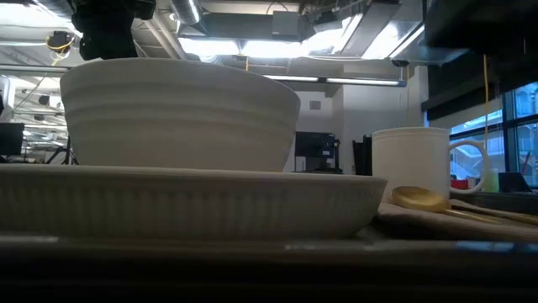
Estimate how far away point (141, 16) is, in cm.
42.3
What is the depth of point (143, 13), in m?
0.42
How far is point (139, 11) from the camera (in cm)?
41.2
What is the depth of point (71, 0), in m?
0.34
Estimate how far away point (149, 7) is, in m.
0.41
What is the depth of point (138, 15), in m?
0.42
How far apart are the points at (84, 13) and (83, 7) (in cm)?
2.1
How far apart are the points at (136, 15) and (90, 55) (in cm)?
9.9
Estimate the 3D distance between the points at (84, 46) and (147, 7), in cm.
10.9
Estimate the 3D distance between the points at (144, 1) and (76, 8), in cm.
8.8
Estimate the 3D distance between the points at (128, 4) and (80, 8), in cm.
6.8
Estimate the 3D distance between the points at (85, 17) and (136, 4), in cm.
7.0
